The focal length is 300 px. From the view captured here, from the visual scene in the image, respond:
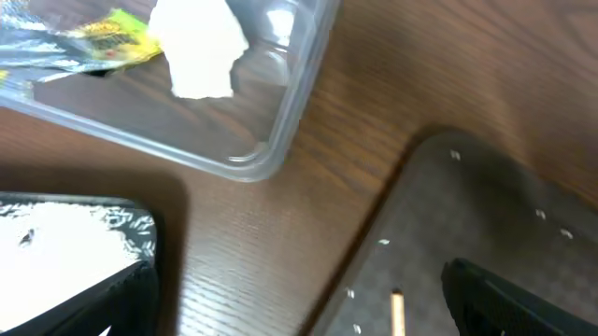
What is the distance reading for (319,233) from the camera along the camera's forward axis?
0.257 metres

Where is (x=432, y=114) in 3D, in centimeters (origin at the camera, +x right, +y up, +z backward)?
(11.9, 5.0, -27.6)

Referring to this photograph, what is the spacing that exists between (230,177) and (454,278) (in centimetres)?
19.7

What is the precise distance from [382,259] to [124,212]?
21.4cm

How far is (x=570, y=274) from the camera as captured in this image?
0.271 metres

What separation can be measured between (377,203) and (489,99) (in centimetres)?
14.7

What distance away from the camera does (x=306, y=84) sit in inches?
10.50

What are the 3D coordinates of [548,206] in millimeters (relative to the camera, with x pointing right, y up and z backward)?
(225, -35, -274)

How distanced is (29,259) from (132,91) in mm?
151

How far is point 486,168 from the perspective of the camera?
0.272 metres

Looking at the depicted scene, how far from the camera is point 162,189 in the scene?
248mm

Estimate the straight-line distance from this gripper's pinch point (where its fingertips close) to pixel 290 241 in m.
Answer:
0.161

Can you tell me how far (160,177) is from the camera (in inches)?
9.78

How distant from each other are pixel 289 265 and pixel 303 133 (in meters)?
0.112

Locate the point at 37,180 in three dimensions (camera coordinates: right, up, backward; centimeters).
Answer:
(-21.0, -0.9, -23.9)

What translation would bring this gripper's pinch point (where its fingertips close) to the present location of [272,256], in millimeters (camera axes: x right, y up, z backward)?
(-23, -39, -156)

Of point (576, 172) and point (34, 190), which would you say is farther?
point (576, 172)

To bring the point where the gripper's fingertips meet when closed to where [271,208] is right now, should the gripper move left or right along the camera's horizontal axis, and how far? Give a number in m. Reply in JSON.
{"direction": "left", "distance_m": 0.024}

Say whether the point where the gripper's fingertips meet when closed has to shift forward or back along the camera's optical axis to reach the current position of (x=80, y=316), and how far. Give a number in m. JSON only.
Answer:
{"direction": "back", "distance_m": 0.033}

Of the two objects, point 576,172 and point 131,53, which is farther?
point 576,172

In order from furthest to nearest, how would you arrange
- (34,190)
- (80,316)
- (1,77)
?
(34,190) > (1,77) > (80,316)

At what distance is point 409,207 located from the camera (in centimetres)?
26.3

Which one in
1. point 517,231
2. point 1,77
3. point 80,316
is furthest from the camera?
point 517,231

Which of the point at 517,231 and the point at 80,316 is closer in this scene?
the point at 80,316

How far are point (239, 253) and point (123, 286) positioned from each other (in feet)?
0.581

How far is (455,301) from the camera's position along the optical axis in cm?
8.8

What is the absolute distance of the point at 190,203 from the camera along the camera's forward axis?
249 millimetres
